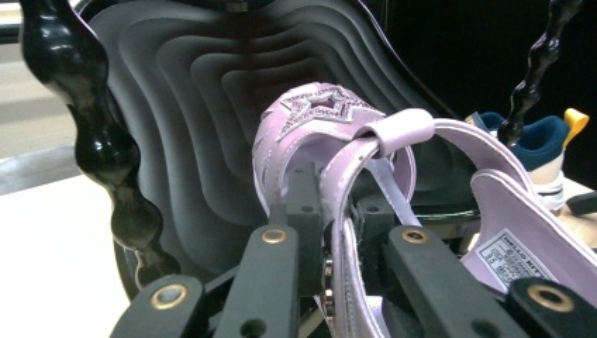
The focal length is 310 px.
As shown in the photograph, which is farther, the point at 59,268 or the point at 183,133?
the point at 59,268

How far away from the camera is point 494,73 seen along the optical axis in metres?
1.088

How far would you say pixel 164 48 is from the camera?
24.4 centimetres

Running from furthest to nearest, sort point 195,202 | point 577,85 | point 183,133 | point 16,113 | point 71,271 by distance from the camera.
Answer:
point 16,113 > point 577,85 > point 71,271 > point 183,133 > point 195,202

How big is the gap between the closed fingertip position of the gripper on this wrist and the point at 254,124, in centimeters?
12.7

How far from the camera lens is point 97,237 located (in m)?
0.324

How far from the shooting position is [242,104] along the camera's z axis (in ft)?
0.768

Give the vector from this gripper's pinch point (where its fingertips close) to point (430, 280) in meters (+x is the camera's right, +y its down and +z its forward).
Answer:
(0.015, 0.014, -0.056)

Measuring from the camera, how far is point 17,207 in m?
0.357

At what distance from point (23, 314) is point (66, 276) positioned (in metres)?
0.038

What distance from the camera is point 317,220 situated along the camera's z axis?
78 mm

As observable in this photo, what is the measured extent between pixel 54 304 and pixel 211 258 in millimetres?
200

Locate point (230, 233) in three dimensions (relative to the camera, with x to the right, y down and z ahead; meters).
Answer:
(-0.040, 0.037, 0.179)

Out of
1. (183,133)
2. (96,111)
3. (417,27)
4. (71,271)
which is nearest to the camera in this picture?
(96,111)

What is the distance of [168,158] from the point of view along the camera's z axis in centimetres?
19.8

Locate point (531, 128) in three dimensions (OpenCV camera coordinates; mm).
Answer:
(276, -48, 359)

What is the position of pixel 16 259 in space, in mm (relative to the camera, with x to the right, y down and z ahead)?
(-278, 89, 299)

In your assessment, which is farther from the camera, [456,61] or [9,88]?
[456,61]

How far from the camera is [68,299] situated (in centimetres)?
26.6

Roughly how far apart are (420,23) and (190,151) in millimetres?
1420

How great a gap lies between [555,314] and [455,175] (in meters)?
0.214

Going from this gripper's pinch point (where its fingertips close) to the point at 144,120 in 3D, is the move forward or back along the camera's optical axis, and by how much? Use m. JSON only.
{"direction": "forward", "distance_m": 0.096}

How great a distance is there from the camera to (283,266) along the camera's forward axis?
6.2cm

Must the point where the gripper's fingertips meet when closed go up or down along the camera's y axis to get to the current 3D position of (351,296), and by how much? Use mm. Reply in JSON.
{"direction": "down", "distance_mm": 24}

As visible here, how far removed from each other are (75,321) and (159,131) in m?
0.181

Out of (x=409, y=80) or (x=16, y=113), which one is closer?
(x=409, y=80)

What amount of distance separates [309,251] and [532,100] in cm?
21.4
